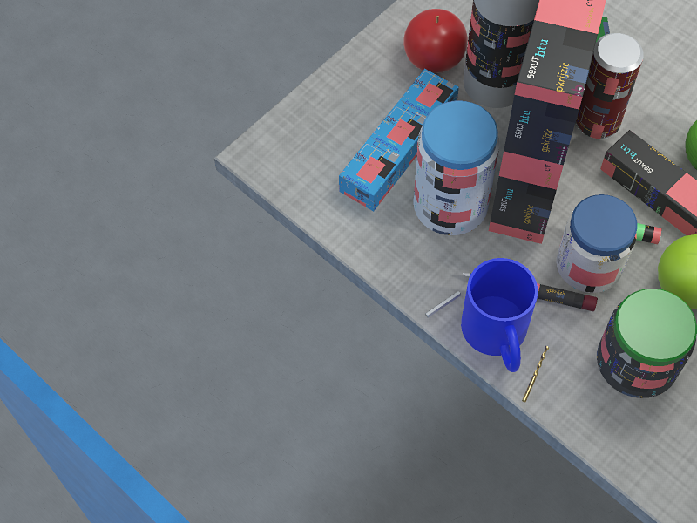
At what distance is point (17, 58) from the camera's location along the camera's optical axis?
255.3 cm

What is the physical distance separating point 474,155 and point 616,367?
25.5 centimetres

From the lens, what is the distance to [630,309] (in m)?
1.179

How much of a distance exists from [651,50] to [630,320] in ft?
1.380

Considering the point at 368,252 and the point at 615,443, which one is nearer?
the point at 615,443

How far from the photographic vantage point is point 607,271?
124.4 centimetres

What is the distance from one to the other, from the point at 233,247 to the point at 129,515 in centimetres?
118.2

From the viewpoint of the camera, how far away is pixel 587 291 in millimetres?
1285

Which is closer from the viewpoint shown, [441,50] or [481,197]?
[481,197]

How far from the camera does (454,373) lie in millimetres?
2209

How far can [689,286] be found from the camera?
1231mm

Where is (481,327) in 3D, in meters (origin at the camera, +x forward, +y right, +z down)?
(1.212, 0.134, 0.066)

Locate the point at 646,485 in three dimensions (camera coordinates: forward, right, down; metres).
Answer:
(1.194, 0.296, 0.222)

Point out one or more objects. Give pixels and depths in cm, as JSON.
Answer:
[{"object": "box", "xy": [544, 115], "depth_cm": 111.7}, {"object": "can", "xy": [609, 84], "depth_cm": 129.0}]

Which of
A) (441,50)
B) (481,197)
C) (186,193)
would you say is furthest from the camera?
(186,193)

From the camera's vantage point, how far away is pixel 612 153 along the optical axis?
52.39 inches

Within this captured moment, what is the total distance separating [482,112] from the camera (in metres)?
1.224

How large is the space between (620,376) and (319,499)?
99.9cm
